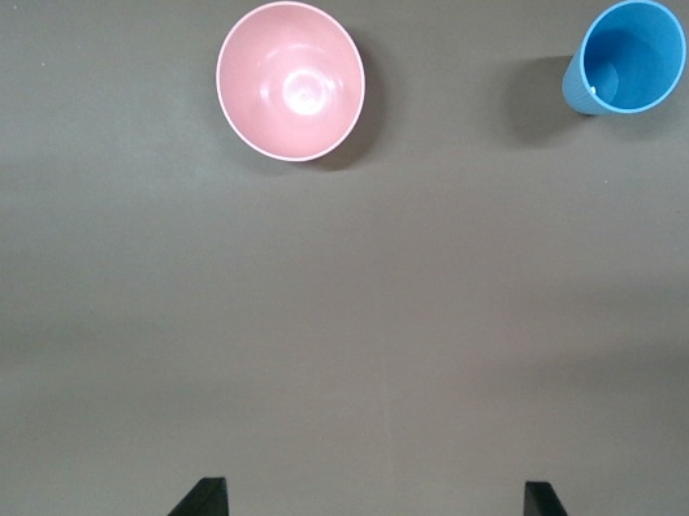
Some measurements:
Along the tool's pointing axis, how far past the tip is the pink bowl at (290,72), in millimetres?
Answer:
357
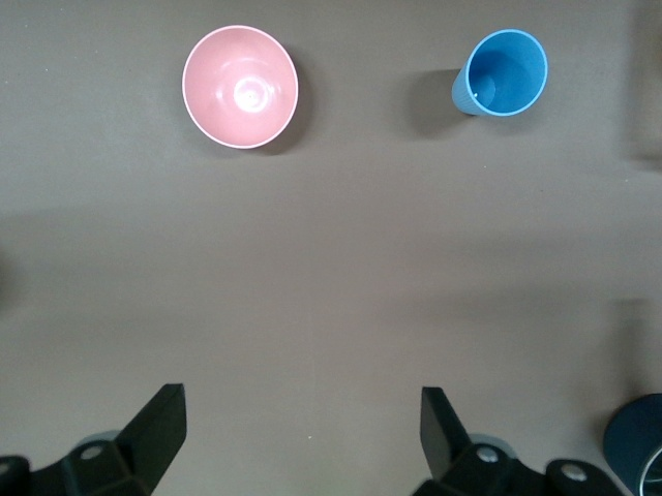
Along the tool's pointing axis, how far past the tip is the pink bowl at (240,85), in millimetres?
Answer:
367
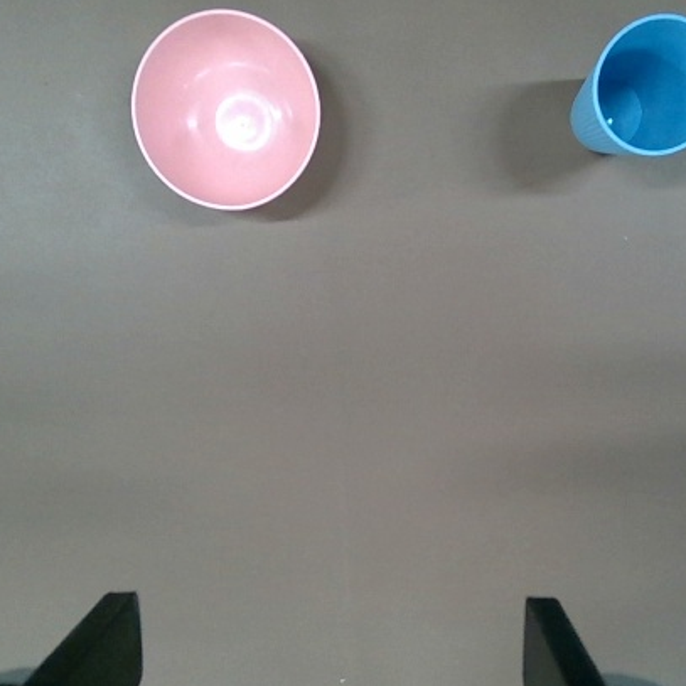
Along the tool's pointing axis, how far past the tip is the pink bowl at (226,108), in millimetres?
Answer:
367
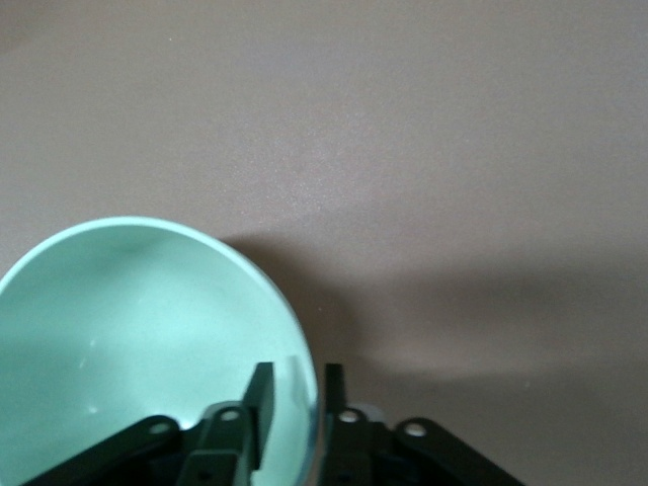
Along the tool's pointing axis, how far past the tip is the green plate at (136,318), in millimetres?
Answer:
26
